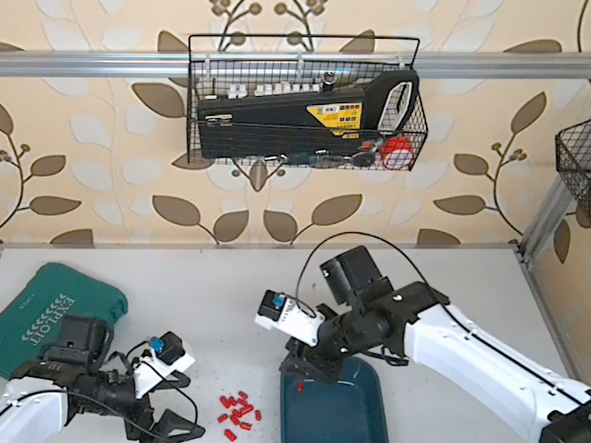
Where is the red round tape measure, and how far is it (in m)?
(396, 151), 0.878 m
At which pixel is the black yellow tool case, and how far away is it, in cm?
(340, 119), 84.8 cm
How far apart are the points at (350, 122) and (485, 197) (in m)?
0.480
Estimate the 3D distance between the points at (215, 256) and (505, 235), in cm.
62.6
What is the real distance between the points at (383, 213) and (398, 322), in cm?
63.4
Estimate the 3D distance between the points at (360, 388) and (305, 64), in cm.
54.6
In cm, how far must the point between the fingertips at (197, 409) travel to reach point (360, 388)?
32.2
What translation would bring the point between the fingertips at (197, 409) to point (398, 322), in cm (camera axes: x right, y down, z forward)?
22.7, -13.2, -20.4
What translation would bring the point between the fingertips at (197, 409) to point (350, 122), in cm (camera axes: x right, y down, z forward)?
22.6, -42.0, 2.2
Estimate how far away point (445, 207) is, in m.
1.185
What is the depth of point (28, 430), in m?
0.556
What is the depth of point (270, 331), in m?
0.791
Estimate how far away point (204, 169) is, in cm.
111.8
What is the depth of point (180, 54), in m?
0.921
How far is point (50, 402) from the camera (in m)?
0.599
